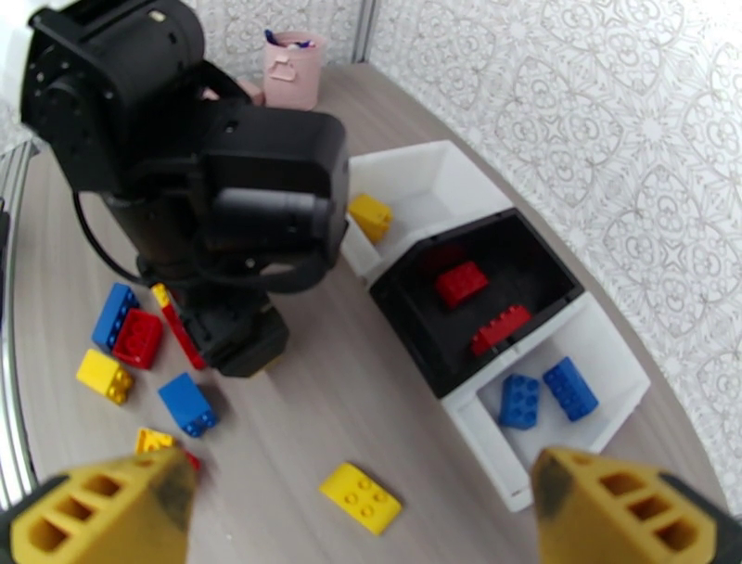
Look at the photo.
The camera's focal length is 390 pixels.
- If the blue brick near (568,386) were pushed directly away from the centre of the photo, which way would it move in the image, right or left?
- Right
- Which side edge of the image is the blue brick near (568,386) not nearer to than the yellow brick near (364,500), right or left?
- Left
